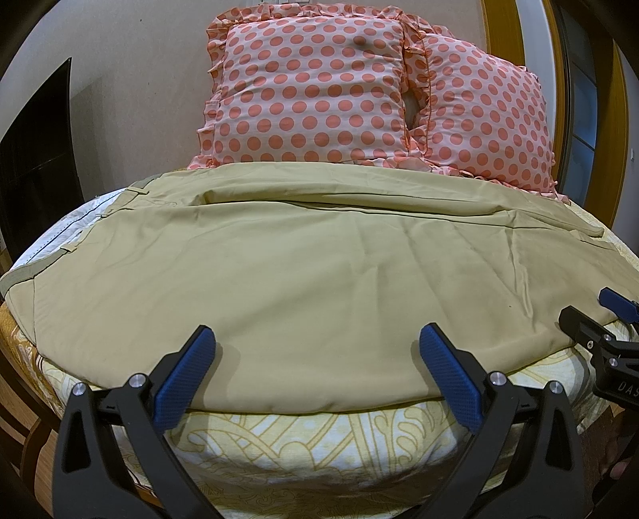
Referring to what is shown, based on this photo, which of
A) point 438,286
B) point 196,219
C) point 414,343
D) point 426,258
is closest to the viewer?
point 414,343

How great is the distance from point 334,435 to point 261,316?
0.07 meters

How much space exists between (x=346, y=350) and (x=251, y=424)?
5.5 cm

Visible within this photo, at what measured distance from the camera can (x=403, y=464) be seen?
0.216ft

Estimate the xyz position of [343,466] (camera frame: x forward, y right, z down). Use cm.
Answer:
(6.6, 0.9, 7.5)

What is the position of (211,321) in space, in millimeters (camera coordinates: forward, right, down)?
(120, -57, 32)

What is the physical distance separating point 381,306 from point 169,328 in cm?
12.0

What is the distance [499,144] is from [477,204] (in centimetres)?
30.1

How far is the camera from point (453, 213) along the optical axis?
24.2 cm

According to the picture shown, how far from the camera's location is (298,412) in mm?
86

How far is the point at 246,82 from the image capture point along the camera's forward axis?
393mm

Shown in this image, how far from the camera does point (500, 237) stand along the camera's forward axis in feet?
0.66

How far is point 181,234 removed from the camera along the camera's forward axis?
20.2 centimetres

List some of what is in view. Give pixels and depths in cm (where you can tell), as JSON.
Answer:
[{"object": "dark screen", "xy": [36, 160]}, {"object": "bed", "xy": [320, 447], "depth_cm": 7.2}]

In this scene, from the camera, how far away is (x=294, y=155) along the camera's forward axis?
44.0cm

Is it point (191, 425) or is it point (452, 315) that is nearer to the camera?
point (191, 425)

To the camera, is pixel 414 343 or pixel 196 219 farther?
pixel 196 219

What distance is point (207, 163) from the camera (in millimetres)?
500
